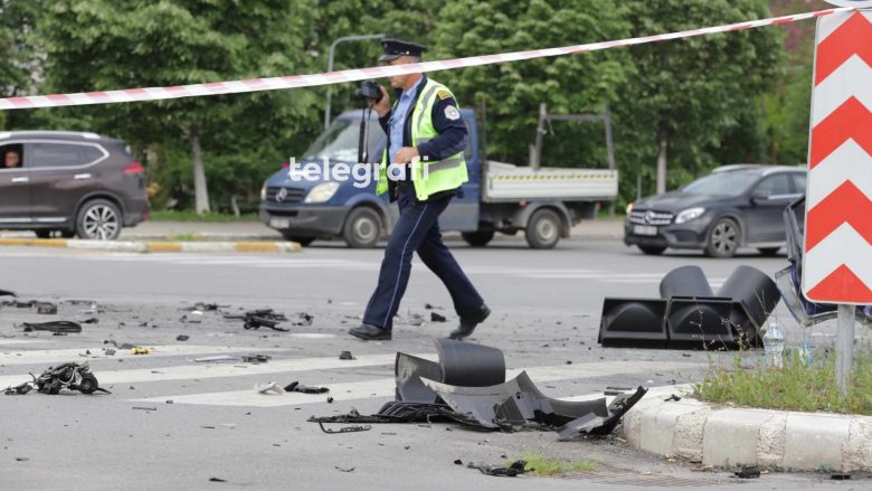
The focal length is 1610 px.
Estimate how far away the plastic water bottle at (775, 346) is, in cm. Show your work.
Edges: (774, 320), (774, 366)
Real size: about 28.5 cm
Size in pixels = 366 - 320 = 46 px
Distance from the camera = focal length * real size / size in pixels = 1610 * 28.5 / 46 = 997.5 cm
